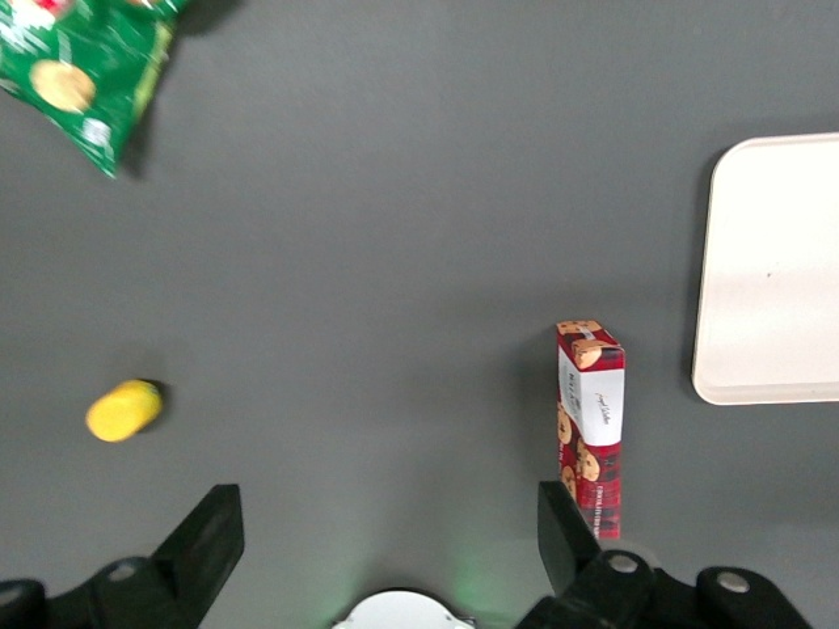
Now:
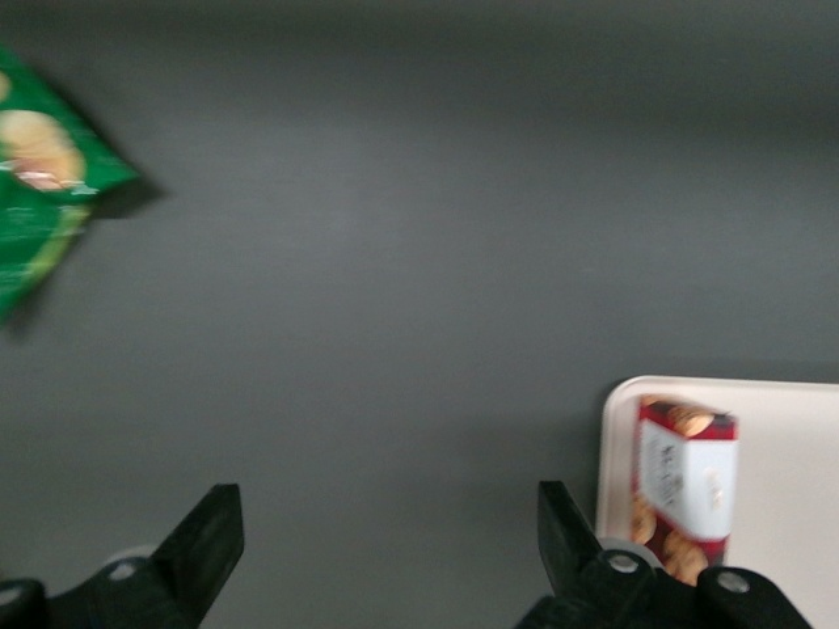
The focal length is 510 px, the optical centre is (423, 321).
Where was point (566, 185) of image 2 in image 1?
out of view
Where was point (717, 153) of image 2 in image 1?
out of view
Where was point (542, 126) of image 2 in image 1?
out of view
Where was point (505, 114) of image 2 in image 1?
out of view
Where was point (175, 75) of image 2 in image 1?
out of view
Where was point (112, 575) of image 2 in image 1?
on the gripper
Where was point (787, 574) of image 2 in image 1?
out of view
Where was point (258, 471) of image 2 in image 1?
[416, 270]
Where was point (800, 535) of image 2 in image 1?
out of view
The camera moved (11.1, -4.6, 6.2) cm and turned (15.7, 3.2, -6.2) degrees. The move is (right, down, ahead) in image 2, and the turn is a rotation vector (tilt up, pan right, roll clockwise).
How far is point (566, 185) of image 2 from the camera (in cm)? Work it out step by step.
Same point in image 1: out of view, so can't triangulate
Estimated depth ≈ 45.7 cm
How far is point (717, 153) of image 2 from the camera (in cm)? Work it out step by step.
Same point in image 1: out of view, so can't triangulate
Estimated depth ≈ 45.7 cm
